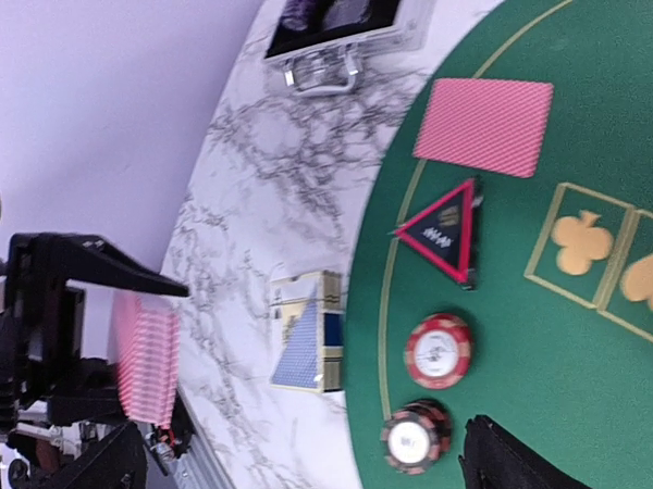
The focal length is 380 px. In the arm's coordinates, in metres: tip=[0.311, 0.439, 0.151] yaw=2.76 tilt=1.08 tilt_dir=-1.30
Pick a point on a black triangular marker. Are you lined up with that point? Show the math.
Black triangular marker: pixel (443, 233)
Going straight down, the gripper lands at: (491, 400)
Error right in the picture ≈ -0.014 m
Error up in the picture ≈ 0.099 m
Picture right, in the arm's axes = (cos(yaw), sin(yaw)) = (cos(2.76), sin(2.76)) = (-0.928, 0.372)
Picture up, in the arm's axes = (-sin(yaw), cos(yaw)) = (-0.372, -0.928)
Move = error right × picture right + error up × picture up = -0.014 × (-0.928, 0.372) + 0.099 × (-0.372, -0.928) = (-0.024, -0.097) m
Goal = tip + move = (0.311, 0.439) + (-0.024, -0.097) = (0.287, 0.342) m
Length of the move = √((-0.024)² + (-0.097)²) = 0.100 m
Lined up (within 0.02 m)? 0.100 ≥ 0.02, so no
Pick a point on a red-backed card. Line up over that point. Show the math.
Red-backed card: pixel (483, 124)
Going straight down, the gripper lands at: (491, 400)
Error right in the picture ≈ 0.026 m, after correcting for the viewing angle (in raw pixels, the point is left of the landing spot)
Error up in the picture ≈ 0.164 m
Picture right, in the arm's axes = (cos(yaw), sin(yaw)) = (cos(2.76), sin(2.76)) = (-0.928, 0.372)
Picture up, in the arm's axes = (-sin(yaw), cos(yaw)) = (-0.372, -0.928)
Move = error right × picture right + error up × picture up = 0.026 × (-0.928, 0.372) + 0.164 × (-0.372, -0.928) = (-0.085, -0.143) m
Goal = tip + move = (0.311, 0.439) + (-0.085, -0.143) = (0.226, 0.296) m
Length of the move = √((-0.085)² + (-0.143)²) = 0.166 m
Already lined up (within 0.02 m)? 0.166 ≥ 0.02, so no
